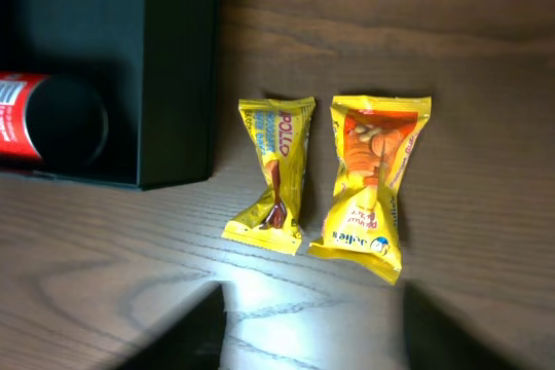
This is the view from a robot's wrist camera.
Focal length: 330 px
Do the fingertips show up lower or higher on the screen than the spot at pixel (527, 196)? lower
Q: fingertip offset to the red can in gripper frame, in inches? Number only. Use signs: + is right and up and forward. (-7.1, 0.4, 5.8)
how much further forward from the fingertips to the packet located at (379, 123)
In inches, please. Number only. 5.5
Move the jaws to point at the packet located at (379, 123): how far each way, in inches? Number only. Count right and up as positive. (1.7, 0.7)
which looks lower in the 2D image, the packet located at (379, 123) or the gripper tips the gripper tips
